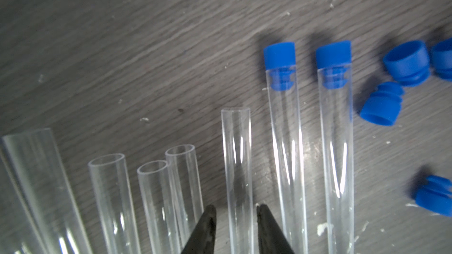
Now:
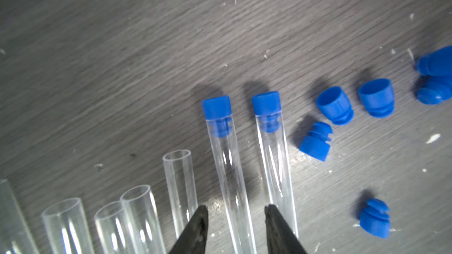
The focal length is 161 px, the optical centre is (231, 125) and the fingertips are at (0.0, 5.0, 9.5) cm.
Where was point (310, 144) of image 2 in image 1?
[376, 105]
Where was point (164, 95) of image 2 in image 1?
[220, 45]
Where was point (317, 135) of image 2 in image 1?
[387, 94]
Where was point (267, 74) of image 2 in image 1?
[332, 26]
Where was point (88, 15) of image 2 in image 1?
out of view
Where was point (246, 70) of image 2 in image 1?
[309, 21]
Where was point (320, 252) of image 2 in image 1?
[367, 232]
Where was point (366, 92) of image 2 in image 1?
[442, 49]
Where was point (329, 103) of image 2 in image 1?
[403, 58]
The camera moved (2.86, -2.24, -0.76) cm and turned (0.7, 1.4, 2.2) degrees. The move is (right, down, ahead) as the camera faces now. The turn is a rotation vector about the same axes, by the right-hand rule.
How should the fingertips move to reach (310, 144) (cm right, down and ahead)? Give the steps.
In image 1: (376, 105)
Lens distortion: small
Without the rotation = (376, 105) rotated by (-0.7, -1.4, -2.2) degrees = (368, 102)
Disparity in x = 368 - 310 = 58 px
Pixels from centre = 368 - 231 = 137 px
Depth = (focal length · move right - pixels from centre · move ahead) / disparity = (161 · 2.86 - 137 · (-0.76)) / 58 = (460.46 - (-104.12)) / 58 = 564.58 / 58 = 9.7 cm
Right of the camera = (x - centre x) · depth / focal length = (310 - 231) · 9.7 / 161 = 4.8 cm
Down from the camera = (y - centre y) · depth / focal length = (144 - 125) · 9.7 / 161 = 1.1 cm
From the fingertips = (right, down, depth) - fingertips = (4.8, 1.1, 9.7) - (0.0, 5.0, 9.5) = (4.8, -3.9, 0.2) cm
Is that point where the fingertips would close? no
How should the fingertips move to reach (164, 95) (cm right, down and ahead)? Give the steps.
In image 1: (220, 45)
Lens distortion: small
Without the rotation = (220, 45) rotated by (-0.7, -1.4, -2.2) degrees = (213, 48)
Disparity in x = 213 - 164 = 49 px
Pixels from centre = 213 - 231 = -18 px
Depth = (focal length · move right - pixels from centre · move ahead) / disparity = (161 · 2.86 - (-18) · (-0.76)) / 49 = (460.46 - 13.68) / 49 = 446.78 / 49 = 9.1 cm
Right of the camera ≈ -3.8 cm
Down from the camera ≈ -1.5 cm
From the fingertips = (right, down, depth) - fingertips = (-3.8, -1.5, 9.1) - (0.0, 5.0, 9.5) = (-3.8, -6.5, -0.4) cm
Is that point where the fingertips would close? no
